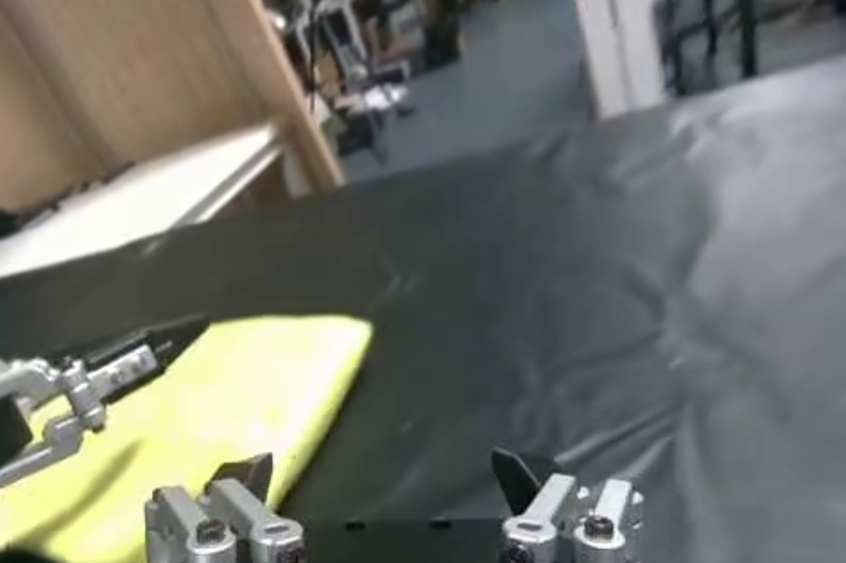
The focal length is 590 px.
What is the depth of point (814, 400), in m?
0.244
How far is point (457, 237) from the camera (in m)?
0.490
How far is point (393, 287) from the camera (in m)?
0.466
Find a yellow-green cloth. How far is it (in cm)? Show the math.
Position in the image: (242, 400)
Edge pixels: (36, 552), (366, 346)
Span in the image = sqrt((366 - 36)**2 + (552 - 346)**2) = 389 px
Actual span ~ 22.7 cm
Depth = focal length * actual span / span in the image = 590 * 22.7 / 389 = 34.4 cm
